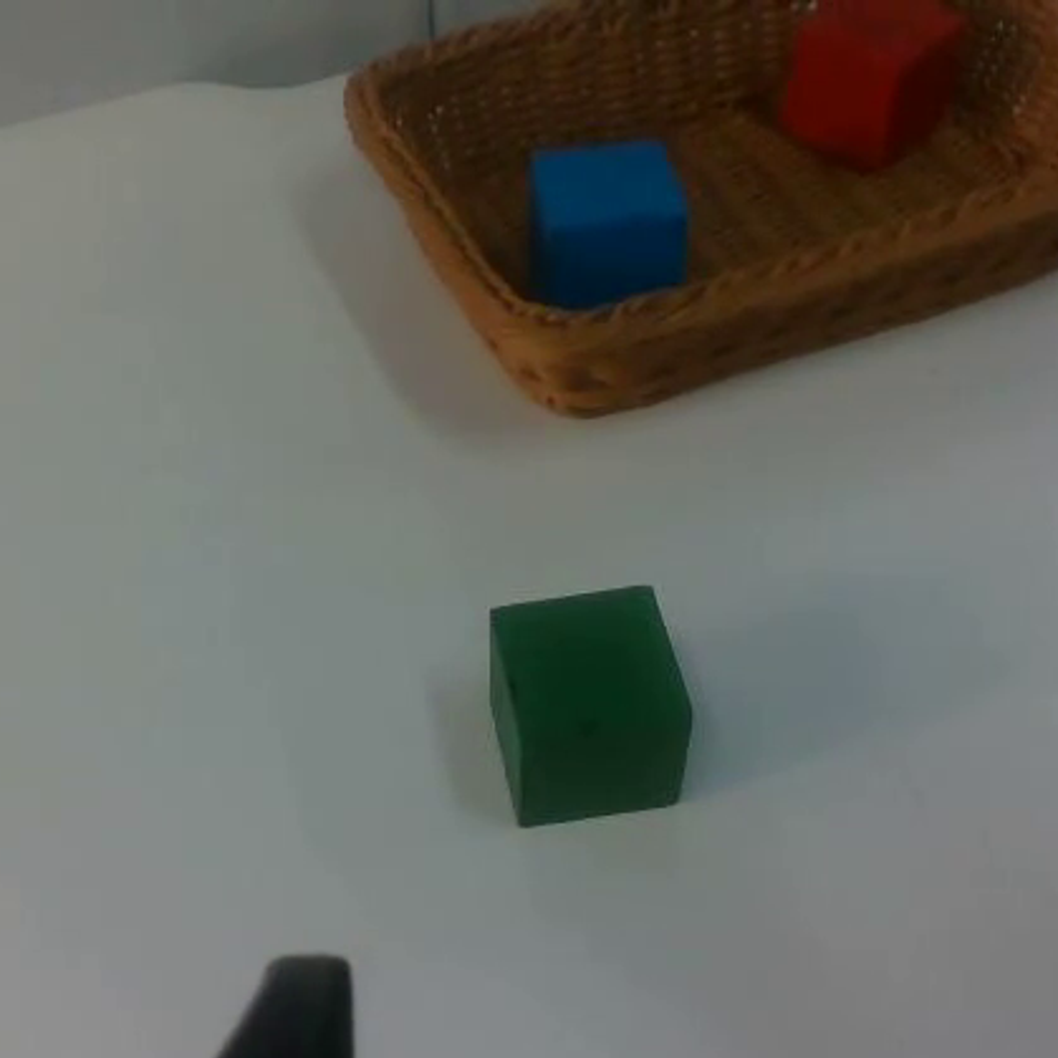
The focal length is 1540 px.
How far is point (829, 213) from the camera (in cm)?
62.8
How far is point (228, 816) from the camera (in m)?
0.471
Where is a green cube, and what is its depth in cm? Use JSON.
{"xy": [587, 705], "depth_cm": 43.1}
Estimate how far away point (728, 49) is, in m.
0.663
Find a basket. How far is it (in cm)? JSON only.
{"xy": [713, 326], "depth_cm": 52.4}
